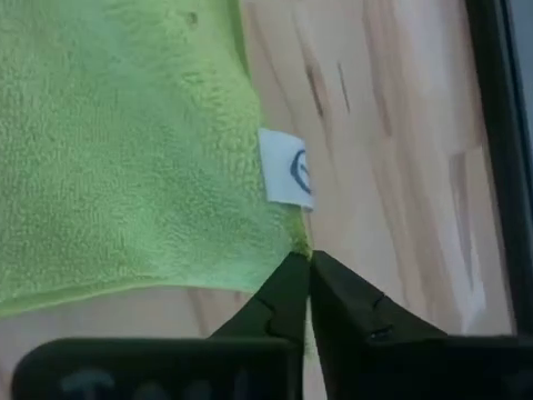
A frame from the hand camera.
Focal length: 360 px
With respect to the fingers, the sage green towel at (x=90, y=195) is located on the left.
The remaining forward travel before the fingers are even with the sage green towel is 0.044m.
